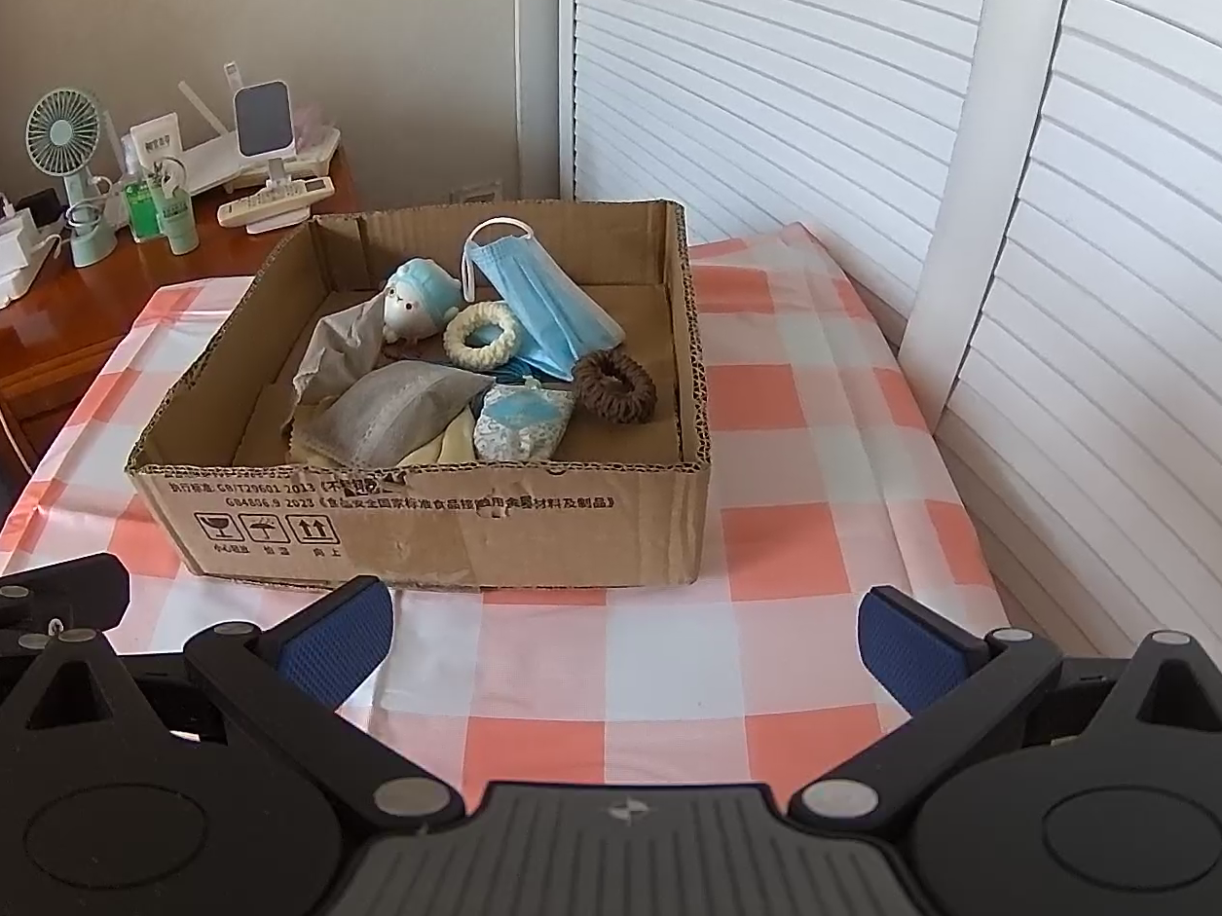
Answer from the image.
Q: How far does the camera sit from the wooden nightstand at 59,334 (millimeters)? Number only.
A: 570
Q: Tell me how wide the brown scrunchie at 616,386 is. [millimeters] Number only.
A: 40
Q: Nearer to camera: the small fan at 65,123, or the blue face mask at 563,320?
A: blue face mask
